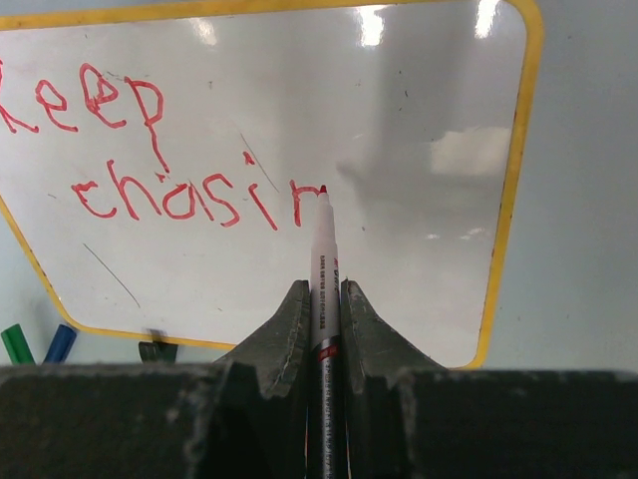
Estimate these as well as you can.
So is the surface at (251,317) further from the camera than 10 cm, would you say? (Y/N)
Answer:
Y
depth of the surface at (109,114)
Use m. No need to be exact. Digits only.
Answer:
0.21
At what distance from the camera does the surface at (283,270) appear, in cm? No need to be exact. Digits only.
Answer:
25
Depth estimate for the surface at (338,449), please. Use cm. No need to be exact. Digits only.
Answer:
9
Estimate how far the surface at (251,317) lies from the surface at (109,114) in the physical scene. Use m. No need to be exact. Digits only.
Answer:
0.14
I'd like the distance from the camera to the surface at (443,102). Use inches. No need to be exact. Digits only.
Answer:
7
